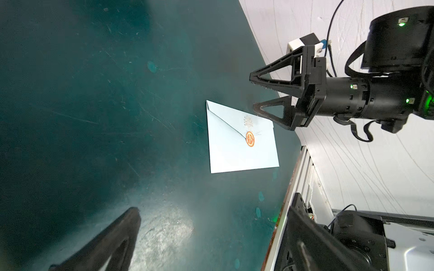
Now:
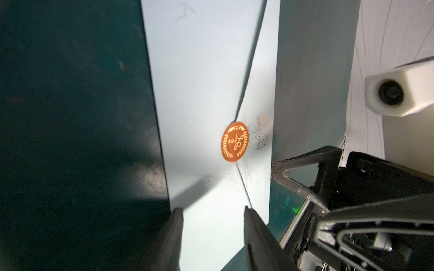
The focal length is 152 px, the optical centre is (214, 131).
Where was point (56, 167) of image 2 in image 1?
[95, 212]
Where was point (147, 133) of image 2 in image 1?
[134, 186]
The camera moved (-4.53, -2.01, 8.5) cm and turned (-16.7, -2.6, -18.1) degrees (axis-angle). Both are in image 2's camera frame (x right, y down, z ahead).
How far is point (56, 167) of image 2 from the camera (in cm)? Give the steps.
Match in image 1: (95, 212)
Lens distortion: small
Without the rotation = (95, 212) rotated by (16.7, 2.6, 18.1) degrees = (103, 126)
Disparity in x = 103 − 56 = 47 px
Pixels from centre = 103 − 214 = -111 px
Depth = (focal length × move right − pixels from centre × move ahead) ÷ disparity = (152 × (-4.53) − (-111) × 8.5) ÷ 47 = (-688.56 − (-943.5)) ÷ 47 = 254.94 ÷ 47 = 5.4 cm
